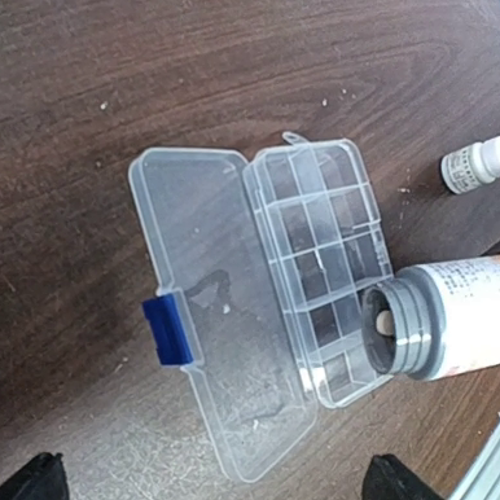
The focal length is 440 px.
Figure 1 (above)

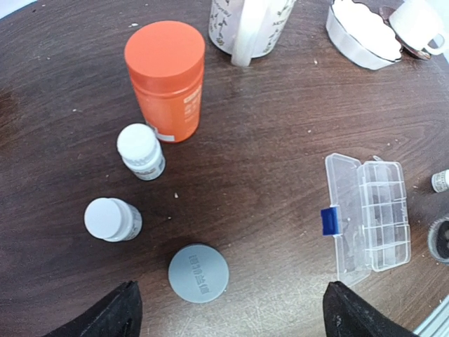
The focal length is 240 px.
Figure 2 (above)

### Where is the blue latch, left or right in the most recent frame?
Right.

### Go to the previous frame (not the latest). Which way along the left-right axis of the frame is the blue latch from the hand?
Left.

